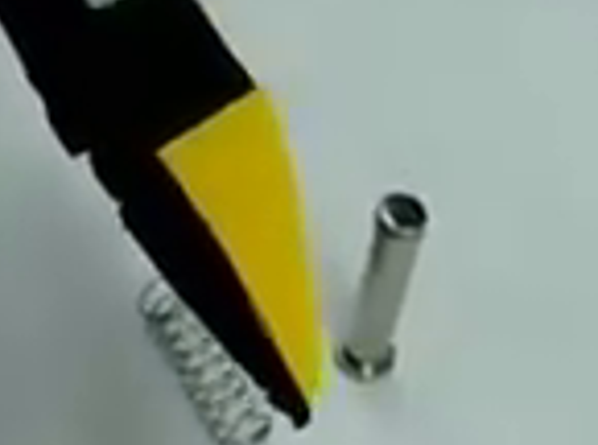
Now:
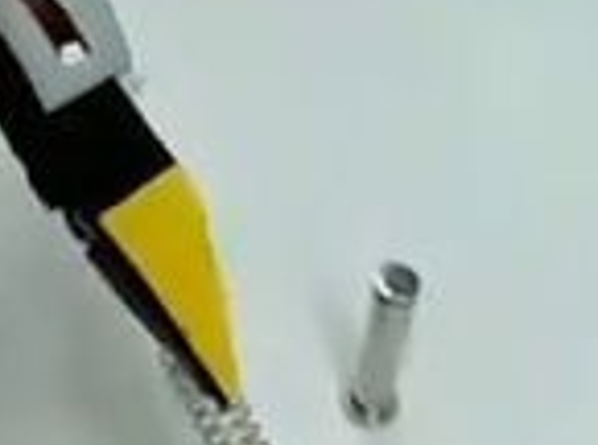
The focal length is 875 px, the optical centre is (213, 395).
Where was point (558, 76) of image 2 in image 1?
[546, 33]
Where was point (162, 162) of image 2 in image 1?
moved
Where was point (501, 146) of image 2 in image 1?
[491, 99]
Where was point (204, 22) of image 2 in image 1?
out of view
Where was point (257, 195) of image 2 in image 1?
hidden
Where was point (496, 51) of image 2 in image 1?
[481, 8]
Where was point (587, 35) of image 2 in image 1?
out of view
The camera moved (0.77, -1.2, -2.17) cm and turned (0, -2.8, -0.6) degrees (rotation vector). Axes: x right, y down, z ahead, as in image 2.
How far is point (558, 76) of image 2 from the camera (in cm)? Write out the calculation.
Match in image 1: (546, 33)
Lens distortion: too large to triangulate
Depth ≈ 34.5 cm
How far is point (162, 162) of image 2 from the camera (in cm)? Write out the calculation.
Match in image 1: it moved, so can't triangulate
Depth ≈ 16.8 cm
